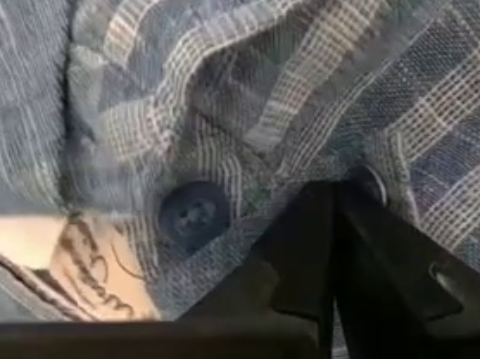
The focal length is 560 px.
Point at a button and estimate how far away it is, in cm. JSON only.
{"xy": [194, 213], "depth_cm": 10.5}
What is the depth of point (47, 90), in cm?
10.7
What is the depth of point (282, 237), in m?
0.080
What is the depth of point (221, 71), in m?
0.099
